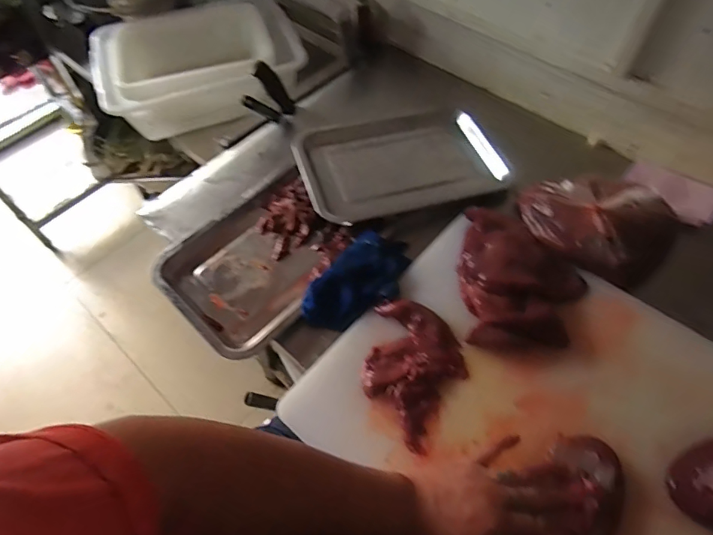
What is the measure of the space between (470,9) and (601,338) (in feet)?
1.809

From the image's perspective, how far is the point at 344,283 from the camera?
23.24 inches

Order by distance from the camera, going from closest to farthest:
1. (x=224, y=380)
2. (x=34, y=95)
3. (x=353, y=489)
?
(x=353, y=489) < (x=224, y=380) < (x=34, y=95)

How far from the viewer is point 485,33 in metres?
0.782

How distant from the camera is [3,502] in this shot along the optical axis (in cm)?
20.2

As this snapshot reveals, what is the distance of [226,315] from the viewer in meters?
0.608

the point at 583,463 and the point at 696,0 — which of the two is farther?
the point at 696,0

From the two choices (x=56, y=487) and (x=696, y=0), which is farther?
(x=696, y=0)

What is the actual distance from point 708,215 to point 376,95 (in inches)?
24.36

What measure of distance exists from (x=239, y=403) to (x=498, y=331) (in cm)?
73.4

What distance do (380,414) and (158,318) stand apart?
1.029m

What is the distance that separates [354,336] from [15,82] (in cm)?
229.1

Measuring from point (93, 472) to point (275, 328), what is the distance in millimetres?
346

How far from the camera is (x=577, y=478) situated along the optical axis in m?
0.458

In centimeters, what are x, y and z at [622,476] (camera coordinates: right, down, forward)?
(26.5, 20.8, 46.3)

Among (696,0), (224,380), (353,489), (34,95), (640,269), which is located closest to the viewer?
(353,489)

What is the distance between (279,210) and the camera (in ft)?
2.235

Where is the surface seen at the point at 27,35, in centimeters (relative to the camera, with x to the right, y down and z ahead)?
(-85.8, -60.5, 121.4)

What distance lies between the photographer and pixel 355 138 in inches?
30.23

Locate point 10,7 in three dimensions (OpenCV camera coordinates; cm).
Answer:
(-94.1, -70.6, 126.6)

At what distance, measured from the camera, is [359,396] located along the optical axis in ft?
1.749

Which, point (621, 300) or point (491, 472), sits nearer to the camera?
point (491, 472)

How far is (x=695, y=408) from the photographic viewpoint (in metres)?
0.531
